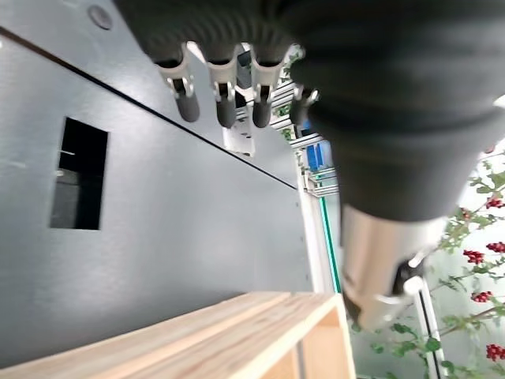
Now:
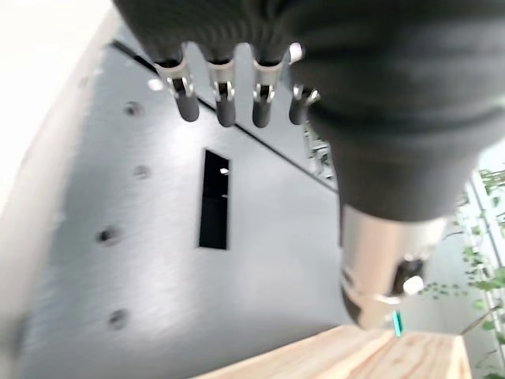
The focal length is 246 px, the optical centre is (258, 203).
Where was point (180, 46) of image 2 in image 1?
on the gripper
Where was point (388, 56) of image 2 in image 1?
on the gripper
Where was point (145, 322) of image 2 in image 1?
out of view
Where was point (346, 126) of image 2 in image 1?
on the gripper
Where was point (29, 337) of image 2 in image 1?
out of view
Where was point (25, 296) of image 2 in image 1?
out of view
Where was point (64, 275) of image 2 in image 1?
out of view
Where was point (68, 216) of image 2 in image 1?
out of view
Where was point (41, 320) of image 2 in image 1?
out of view
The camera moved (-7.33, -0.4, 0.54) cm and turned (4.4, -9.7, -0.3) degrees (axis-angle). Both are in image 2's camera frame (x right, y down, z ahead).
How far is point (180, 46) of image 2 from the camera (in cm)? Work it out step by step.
Match in image 1: it moves with the camera, so can't triangulate
Estimated depth ≈ 9.2 cm
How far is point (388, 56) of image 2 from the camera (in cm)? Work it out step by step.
Match in image 1: it moves with the camera, so can't triangulate
Estimated depth ≈ 4.3 cm
